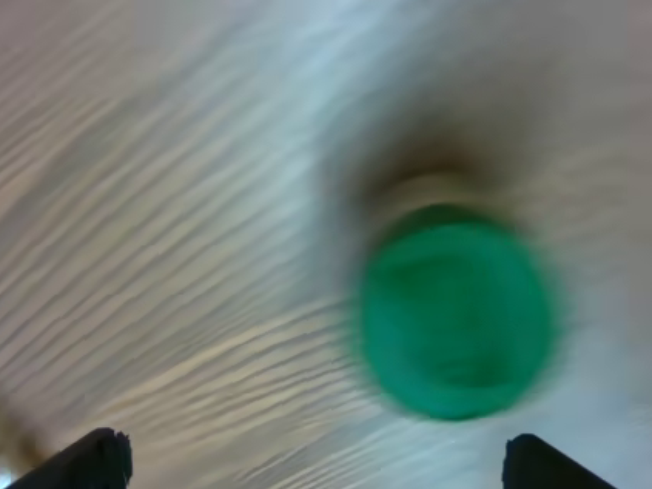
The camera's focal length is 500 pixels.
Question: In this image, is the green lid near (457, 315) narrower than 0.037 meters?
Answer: No

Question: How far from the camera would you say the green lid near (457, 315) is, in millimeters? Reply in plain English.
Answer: The estimated depth of the green lid near (457, 315) from the camera is 160 millimeters.

